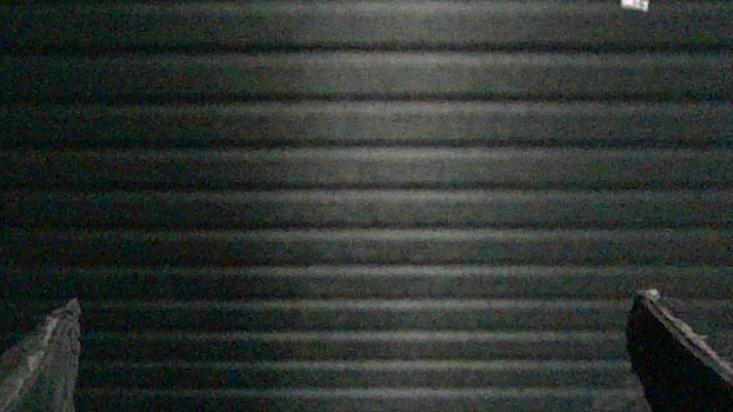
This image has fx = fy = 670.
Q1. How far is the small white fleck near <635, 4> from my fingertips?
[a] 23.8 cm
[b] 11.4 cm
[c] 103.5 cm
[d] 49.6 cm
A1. [a] 23.8 cm

